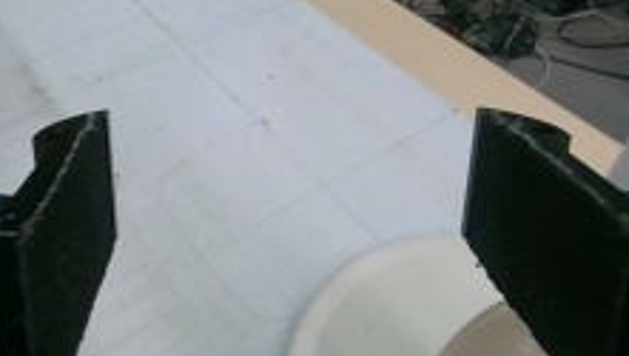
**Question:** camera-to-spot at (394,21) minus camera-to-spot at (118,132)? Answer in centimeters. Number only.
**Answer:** 12.7

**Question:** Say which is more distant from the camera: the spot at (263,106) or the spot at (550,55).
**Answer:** spot at (550,55)

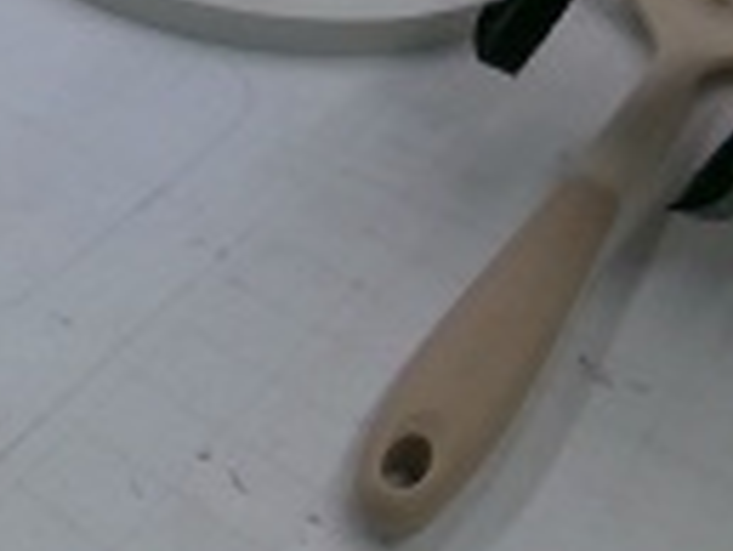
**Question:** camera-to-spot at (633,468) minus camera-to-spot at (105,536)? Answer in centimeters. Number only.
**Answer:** 4.6

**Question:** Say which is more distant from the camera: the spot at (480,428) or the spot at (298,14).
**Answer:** spot at (298,14)

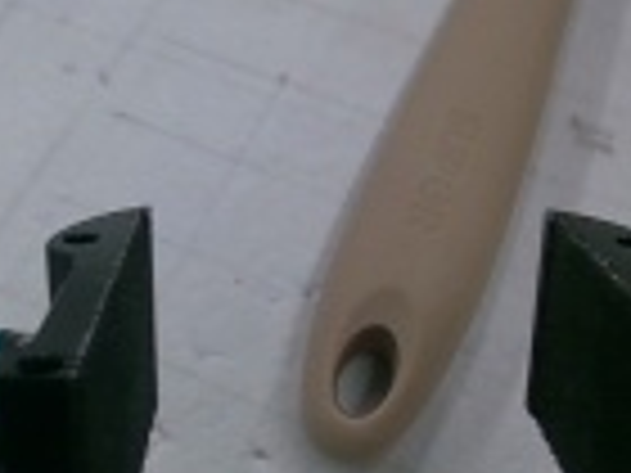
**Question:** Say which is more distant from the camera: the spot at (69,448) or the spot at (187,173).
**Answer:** spot at (187,173)

